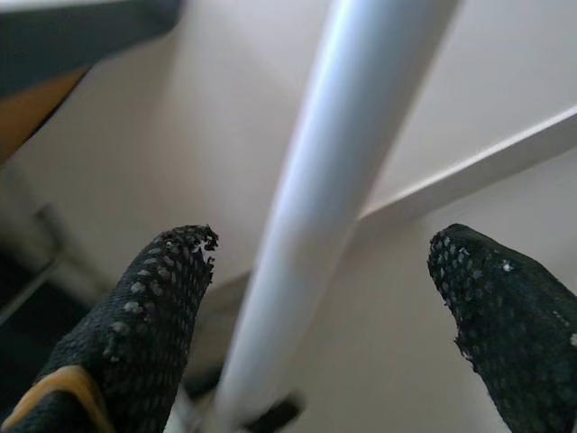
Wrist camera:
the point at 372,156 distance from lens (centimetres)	12.7
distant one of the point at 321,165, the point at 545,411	point at 321,165
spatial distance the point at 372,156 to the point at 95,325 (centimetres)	9.8
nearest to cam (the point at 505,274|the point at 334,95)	point at 505,274
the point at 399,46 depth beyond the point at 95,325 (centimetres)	4.2
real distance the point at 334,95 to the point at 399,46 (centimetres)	2.4
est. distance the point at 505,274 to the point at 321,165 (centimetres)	7.1
